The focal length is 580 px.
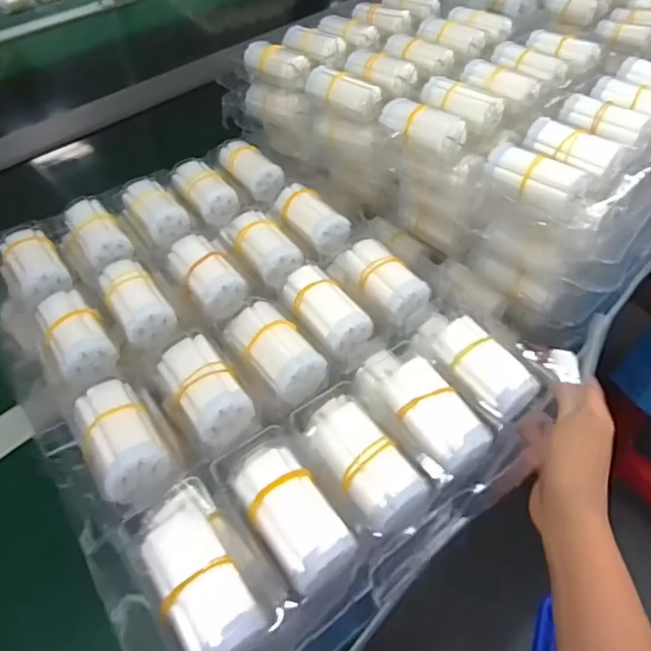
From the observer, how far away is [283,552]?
0.31 metres

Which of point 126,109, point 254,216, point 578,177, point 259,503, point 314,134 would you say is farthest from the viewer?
point 126,109

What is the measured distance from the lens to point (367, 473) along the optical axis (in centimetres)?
33.0

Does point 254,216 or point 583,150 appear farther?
point 254,216

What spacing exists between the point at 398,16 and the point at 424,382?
42.6 cm

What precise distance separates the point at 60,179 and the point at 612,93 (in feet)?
2.38

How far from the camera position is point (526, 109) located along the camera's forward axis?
46.5 centimetres

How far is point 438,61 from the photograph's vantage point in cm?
50.7

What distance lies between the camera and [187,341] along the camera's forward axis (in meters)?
0.39

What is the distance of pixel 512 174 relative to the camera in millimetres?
388

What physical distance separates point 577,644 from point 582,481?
0.09 m

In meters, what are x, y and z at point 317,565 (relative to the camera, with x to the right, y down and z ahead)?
(-0.004, 0.112, 0.305)

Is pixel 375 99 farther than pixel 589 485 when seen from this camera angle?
Yes

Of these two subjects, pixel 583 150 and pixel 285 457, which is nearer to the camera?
pixel 285 457

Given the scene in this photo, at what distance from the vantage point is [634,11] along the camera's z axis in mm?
699

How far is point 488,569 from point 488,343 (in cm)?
62.2

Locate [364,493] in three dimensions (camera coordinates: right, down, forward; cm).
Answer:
(2.1, 8.5, 32.8)

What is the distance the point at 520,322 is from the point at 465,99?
7.82 inches

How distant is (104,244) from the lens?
1.514 feet

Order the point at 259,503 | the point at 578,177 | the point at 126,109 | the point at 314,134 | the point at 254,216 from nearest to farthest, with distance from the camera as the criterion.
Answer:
the point at 259,503
the point at 578,177
the point at 254,216
the point at 314,134
the point at 126,109

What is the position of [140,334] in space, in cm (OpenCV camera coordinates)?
(-12.8, 0.3, 40.9)

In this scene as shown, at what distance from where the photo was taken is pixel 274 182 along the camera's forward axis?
1.713 ft

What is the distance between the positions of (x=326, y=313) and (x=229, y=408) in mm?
92
